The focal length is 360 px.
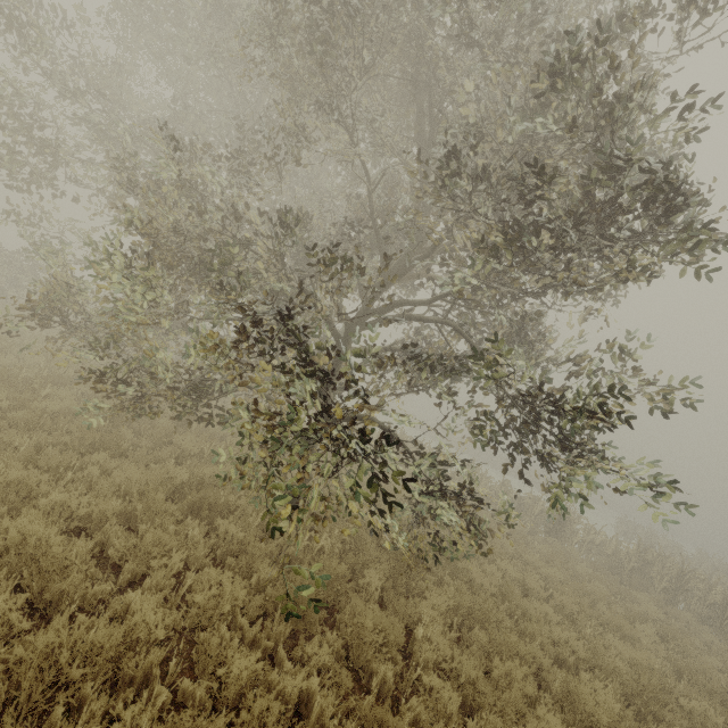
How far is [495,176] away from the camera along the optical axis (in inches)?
195

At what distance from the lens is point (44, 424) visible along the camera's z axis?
706 centimetres

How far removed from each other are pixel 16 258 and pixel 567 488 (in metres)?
22.9

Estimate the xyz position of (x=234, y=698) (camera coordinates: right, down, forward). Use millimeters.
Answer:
(-1283, 3329, 3617)

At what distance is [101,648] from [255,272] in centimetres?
563

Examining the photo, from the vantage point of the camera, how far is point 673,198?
366cm

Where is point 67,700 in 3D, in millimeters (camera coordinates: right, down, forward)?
(-2348, 2664, 2885)

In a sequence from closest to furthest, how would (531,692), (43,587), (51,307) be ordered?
(43,587)
(531,692)
(51,307)

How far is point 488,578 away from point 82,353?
30.6ft

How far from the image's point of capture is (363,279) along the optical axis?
8.27 meters

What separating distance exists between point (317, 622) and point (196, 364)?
12.9 ft

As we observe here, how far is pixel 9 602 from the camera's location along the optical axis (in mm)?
3248

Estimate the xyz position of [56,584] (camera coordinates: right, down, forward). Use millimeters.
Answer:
(-3401, 2433, 4023)

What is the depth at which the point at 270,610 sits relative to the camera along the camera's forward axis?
4.73 metres

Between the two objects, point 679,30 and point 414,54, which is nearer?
point 679,30

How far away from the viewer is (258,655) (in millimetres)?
3828

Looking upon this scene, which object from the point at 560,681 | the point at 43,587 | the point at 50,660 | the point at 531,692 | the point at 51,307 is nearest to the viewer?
the point at 50,660

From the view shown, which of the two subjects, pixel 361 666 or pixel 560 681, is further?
pixel 560 681

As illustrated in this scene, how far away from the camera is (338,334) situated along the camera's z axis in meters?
7.55

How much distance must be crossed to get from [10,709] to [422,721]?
387cm

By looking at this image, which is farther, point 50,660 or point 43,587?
point 43,587

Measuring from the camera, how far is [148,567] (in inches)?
192

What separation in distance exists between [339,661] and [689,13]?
8920mm
